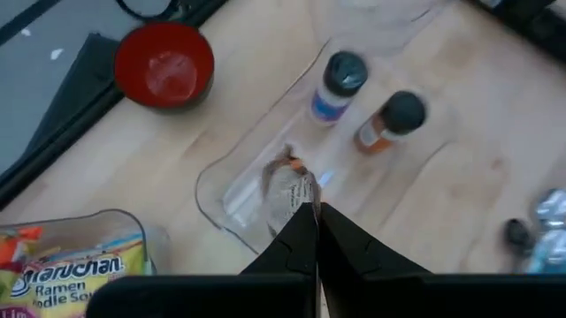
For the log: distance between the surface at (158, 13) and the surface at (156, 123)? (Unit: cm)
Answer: Just about 17.1 centimetres.
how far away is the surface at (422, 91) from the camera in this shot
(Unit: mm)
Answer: Depth: 429 millimetres.
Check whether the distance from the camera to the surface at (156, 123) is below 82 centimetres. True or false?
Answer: True.
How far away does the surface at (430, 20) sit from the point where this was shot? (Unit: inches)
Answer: About 18.2 inches from the camera.
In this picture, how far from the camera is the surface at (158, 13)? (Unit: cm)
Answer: Roughly 41.5 centimetres from the viewpoint.
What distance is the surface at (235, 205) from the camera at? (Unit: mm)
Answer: The surface at (235, 205) sits about 361 millimetres away.
